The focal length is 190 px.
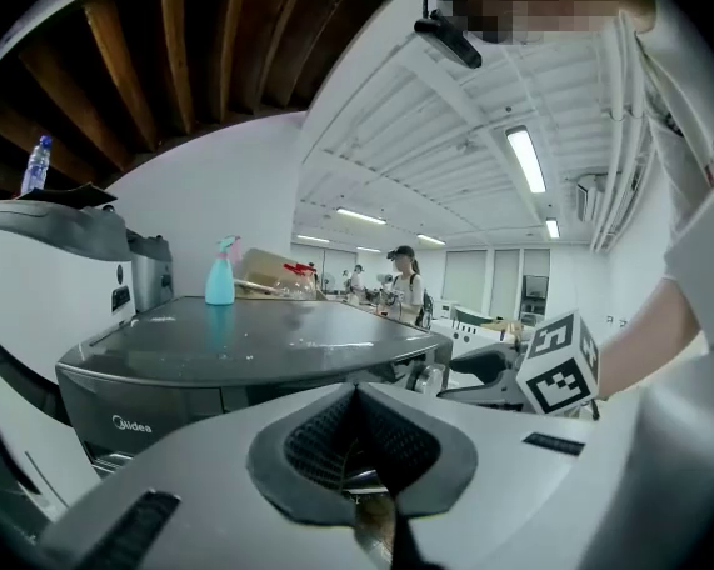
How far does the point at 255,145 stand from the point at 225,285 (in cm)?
154.8

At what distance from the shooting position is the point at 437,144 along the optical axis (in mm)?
1848

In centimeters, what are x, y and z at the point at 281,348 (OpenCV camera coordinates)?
(-10.0, 8.4, 23.5)

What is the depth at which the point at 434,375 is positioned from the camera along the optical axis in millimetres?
278

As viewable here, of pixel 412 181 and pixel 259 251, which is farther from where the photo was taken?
pixel 412 181

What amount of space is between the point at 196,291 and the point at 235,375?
1.55 metres

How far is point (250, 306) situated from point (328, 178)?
3.09m

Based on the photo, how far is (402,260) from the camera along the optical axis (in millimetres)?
1616

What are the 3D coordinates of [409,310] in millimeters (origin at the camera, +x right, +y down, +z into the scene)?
(441, 214, 1547)

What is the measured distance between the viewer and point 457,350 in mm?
2924

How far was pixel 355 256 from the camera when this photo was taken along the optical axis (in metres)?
5.80

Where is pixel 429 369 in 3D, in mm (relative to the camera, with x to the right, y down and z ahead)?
(120, 138, 284)

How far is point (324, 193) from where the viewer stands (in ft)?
11.59

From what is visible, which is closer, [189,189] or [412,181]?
[189,189]

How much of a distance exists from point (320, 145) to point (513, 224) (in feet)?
13.92

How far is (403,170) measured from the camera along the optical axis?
8.373 ft

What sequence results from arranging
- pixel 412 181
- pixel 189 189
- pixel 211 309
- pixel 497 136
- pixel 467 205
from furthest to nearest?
pixel 467 205 → pixel 412 181 → pixel 497 136 → pixel 189 189 → pixel 211 309

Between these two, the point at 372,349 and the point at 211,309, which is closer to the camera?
the point at 372,349

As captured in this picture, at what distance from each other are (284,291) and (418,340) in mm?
788

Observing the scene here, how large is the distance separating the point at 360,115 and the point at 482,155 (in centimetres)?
151.2

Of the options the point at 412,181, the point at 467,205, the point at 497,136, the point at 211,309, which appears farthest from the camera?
the point at 467,205

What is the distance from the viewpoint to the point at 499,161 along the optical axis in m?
1.60

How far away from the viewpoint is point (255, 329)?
29.9 centimetres
